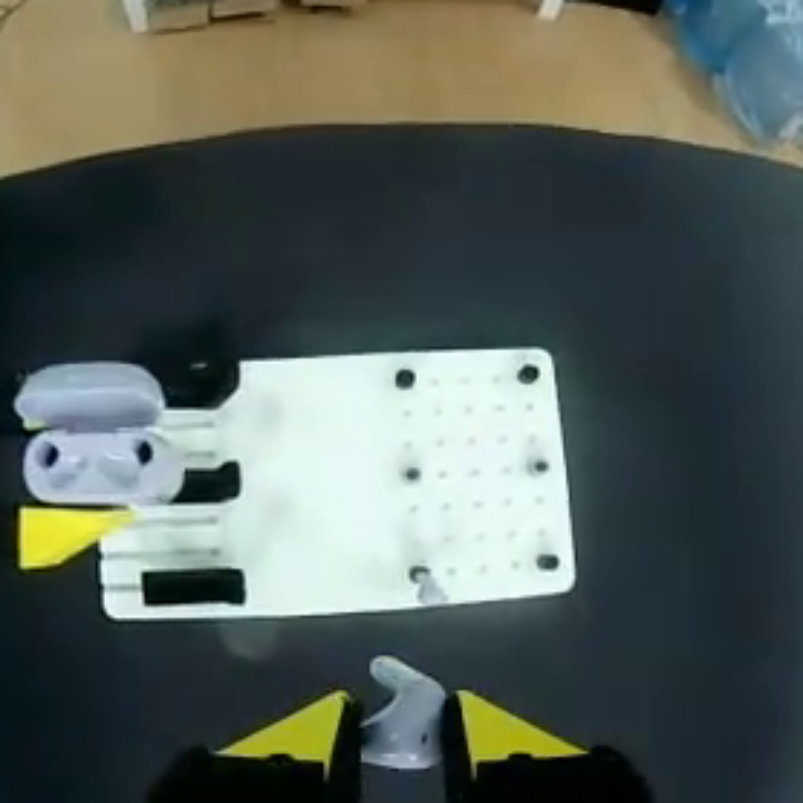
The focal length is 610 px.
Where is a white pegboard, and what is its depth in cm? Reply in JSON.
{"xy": [400, 472], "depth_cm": 37.0}
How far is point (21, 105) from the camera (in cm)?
113.5
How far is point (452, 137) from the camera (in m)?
0.415
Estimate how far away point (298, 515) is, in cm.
36.0
